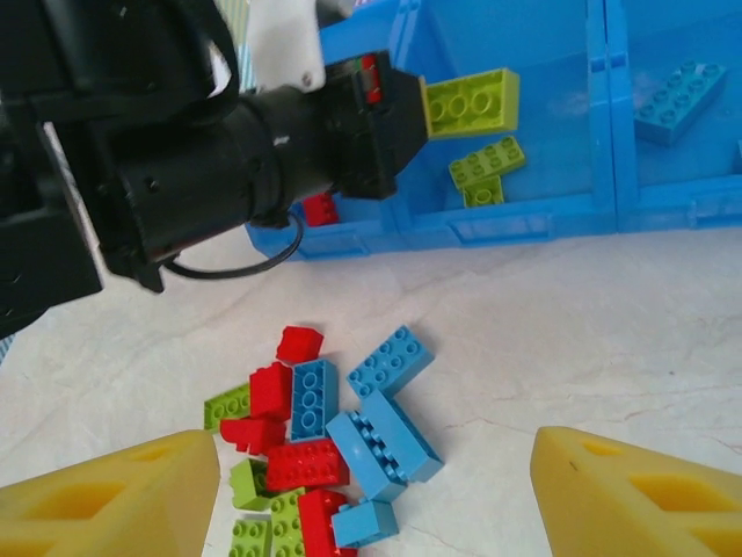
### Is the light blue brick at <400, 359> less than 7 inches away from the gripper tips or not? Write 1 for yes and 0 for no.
0

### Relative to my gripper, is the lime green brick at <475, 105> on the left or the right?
Right

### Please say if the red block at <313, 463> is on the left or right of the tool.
Left

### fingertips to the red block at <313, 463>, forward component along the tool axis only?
Around 17.6 centimeters

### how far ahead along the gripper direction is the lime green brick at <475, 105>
Around 21.3 centimeters

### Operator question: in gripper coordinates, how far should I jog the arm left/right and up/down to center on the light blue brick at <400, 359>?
Right by 2.4 centimeters, down by 13.2 centimeters

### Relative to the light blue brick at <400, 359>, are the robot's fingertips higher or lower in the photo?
Lower

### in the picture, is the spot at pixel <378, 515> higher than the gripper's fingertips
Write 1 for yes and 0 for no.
0

